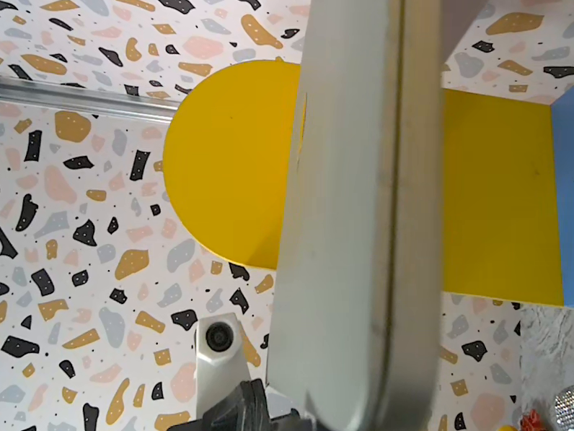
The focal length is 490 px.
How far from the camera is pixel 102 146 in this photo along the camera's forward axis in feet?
2.903

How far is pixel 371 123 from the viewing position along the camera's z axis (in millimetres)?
70

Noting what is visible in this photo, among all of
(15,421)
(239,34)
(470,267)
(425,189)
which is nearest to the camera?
(425,189)

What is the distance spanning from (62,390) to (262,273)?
361mm

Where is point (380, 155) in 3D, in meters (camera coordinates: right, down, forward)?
(0.013, -0.008, 0.064)

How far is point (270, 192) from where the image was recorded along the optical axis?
461mm

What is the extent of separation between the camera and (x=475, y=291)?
0.456 m

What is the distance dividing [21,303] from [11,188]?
0.186 metres

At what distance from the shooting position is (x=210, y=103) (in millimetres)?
479

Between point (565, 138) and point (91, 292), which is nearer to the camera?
point (565, 138)

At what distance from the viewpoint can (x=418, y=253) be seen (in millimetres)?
60

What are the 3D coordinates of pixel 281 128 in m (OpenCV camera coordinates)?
(-0.004, -0.082, 0.476)

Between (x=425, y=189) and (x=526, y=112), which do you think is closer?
(x=425, y=189)

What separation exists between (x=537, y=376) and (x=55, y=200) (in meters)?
0.835

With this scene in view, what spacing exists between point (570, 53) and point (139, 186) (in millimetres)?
701

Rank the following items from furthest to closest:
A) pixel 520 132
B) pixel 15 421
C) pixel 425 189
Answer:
1. pixel 15 421
2. pixel 520 132
3. pixel 425 189

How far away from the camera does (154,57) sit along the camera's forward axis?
72.7 centimetres

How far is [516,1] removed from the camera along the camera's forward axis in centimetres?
49.0

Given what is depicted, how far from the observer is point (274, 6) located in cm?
56.6

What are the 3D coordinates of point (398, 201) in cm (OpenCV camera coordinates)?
(1.4, -0.2, 6.1)

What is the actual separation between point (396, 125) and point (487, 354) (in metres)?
0.887
